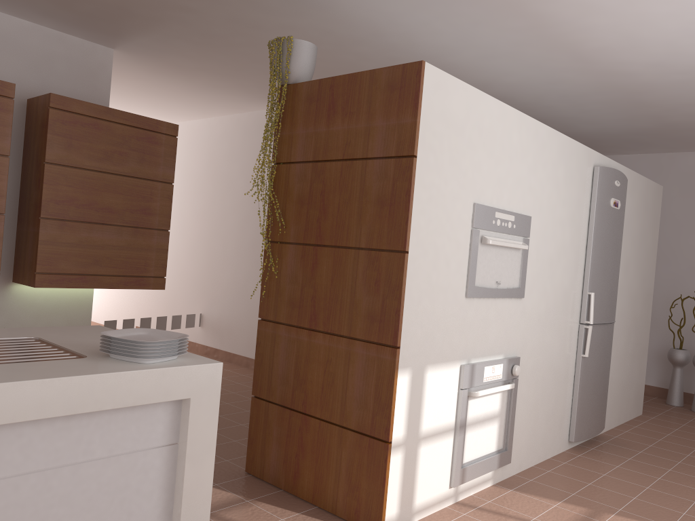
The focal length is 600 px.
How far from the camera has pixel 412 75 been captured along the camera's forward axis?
2.53m

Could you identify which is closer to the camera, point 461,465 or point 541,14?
point 461,465

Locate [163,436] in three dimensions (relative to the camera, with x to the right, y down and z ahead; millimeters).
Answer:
(-545, 523, 1786)

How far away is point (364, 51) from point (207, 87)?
1.81m

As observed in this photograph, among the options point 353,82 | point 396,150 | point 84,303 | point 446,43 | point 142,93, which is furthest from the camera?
point 142,93

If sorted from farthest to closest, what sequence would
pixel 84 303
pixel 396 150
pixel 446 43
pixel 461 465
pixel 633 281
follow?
pixel 633 281 > pixel 84 303 > pixel 446 43 > pixel 461 465 > pixel 396 150

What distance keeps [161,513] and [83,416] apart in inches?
16.7

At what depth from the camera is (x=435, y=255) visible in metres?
2.67

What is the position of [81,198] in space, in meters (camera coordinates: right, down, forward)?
(-1.71, -0.40, 3.87)

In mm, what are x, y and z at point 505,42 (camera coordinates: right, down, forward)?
(935, -1287, 3551)

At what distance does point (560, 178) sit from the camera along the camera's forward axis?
11.9ft

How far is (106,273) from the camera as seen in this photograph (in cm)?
403

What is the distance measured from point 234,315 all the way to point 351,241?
352cm

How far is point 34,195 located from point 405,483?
2844mm

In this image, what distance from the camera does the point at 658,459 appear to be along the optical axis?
156 inches

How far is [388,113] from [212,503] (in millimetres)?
1901

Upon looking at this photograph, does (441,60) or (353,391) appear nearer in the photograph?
(353,391)

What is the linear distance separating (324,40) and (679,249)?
14.3 feet

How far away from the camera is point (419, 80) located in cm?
250

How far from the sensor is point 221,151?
6.25 m

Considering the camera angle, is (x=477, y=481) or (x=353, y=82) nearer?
(x=353, y=82)

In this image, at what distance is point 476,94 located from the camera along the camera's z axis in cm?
283

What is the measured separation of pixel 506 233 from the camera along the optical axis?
3137 mm
